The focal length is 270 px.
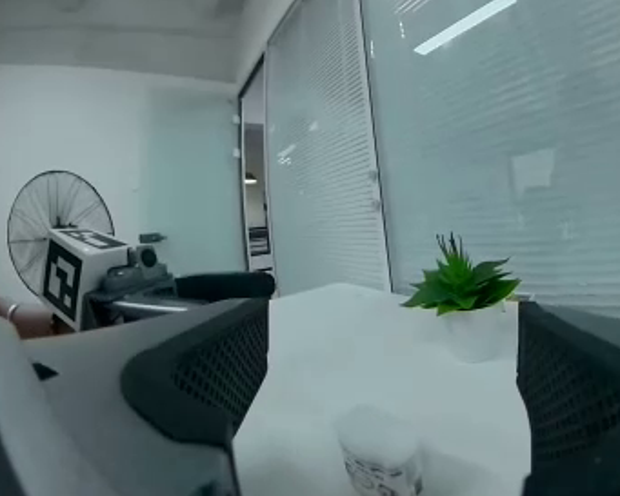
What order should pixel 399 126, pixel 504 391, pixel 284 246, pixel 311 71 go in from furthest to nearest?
1. pixel 284 246
2. pixel 311 71
3. pixel 399 126
4. pixel 504 391

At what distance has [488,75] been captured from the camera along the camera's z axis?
42.8 centimetres

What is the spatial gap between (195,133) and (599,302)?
278.9 cm

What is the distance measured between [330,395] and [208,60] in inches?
117.35

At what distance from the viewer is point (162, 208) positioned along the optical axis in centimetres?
230.6

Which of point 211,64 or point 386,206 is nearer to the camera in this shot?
point 386,206

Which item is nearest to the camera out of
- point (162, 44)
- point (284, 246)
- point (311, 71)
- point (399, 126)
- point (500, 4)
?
point (500, 4)

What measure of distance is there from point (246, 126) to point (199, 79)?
65.7 centimetres

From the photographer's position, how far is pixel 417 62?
593mm

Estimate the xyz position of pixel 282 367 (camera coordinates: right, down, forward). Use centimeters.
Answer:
(-5.3, 21.4, 51.1)

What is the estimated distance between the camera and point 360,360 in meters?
0.486

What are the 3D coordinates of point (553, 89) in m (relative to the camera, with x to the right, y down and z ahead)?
(0.443, -0.274, 0.319)

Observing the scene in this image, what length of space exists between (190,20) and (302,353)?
3217 millimetres

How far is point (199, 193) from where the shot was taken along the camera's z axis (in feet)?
7.909

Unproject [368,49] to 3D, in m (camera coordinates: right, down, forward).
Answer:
(0.168, -0.662, 0.756)

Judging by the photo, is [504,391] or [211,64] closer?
[504,391]

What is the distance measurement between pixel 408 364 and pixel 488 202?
0.373 metres

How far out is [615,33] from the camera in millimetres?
179

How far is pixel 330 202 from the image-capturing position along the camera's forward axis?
1.097 metres

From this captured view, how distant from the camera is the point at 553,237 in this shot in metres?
0.398

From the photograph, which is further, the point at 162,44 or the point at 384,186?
the point at 162,44

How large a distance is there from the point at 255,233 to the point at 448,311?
7.745 feet

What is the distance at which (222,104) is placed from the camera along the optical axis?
7.964ft
